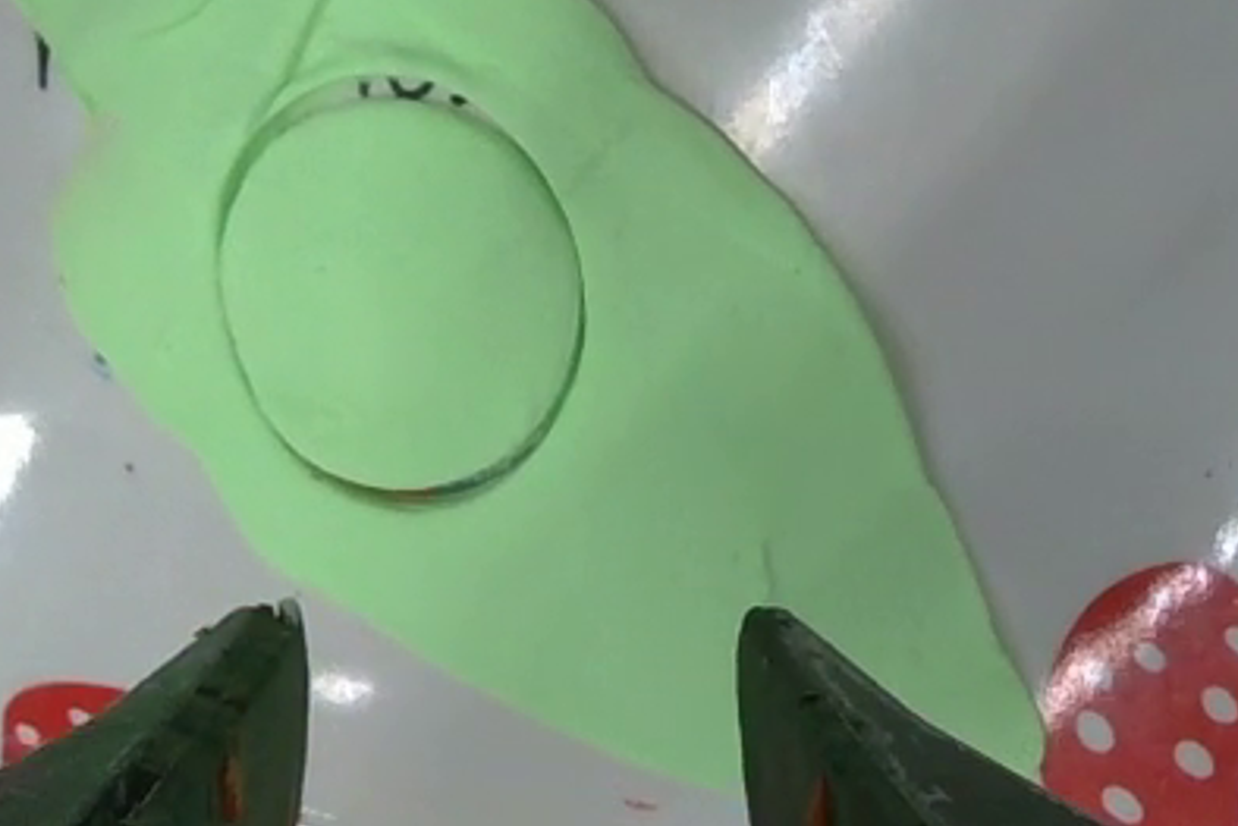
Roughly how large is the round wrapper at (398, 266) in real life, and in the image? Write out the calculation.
True span ≈ 6.3 cm
Endpoints: (386, 102), (415, 487)
Apparent span = √((415 - 386)² + (487 - 102)²) = 386 px
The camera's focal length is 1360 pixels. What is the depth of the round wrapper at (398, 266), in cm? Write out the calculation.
Depth = focal length × true span / apparent span = 1360 × 6.3 / 386 = 22.2 cm
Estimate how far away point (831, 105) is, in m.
0.19
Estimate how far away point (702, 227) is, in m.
0.20
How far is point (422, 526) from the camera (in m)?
0.23
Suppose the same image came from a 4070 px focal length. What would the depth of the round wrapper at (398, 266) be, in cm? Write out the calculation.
Depth = focal length × true span / apparent span = 4070 × 6.3 / 386 = 66.4 cm
